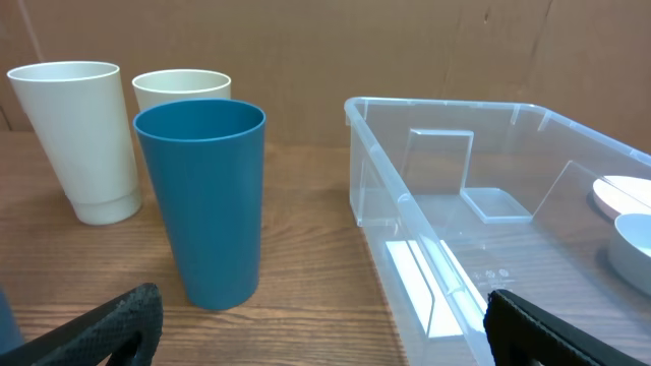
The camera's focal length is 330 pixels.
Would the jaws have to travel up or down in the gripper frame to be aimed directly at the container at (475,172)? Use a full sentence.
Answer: For pointing at the container at (475,172), the required vertical shift in the gripper's frame is down.
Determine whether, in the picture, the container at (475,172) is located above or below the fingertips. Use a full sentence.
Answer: The container at (475,172) appears above the fingertips in the picture.
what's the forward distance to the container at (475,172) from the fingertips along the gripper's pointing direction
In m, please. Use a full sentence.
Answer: Projected onto the approach axis, the distance from the fingertips to the container at (475,172) comes to 0.346 m.
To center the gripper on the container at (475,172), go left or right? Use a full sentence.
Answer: In this image, the container at (475,172) sits on the gripper's right.
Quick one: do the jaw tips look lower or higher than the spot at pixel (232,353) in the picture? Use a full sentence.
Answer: In the picture, the jaw tips appear higher than the spot at pixel (232,353).
